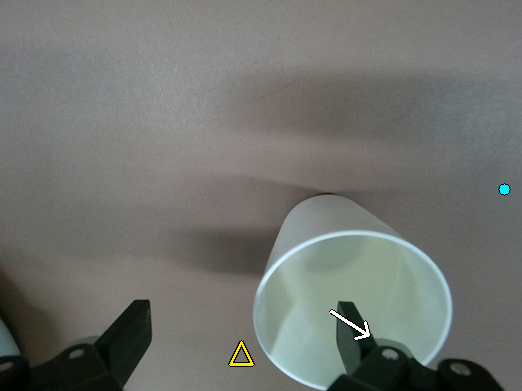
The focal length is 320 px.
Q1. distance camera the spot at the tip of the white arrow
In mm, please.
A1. The depth of the spot at the tip of the white arrow is 119 millimeters.

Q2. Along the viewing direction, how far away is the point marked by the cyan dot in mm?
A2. The camera sees the point marked by the cyan dot at a depth of 189 millimeters.

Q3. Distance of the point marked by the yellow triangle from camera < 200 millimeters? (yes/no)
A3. No

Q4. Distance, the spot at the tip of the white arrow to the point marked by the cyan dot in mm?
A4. The direct distance between the spot at the tip of the white arrow and the point marked by the cyan dot works out to 139 millimeters.

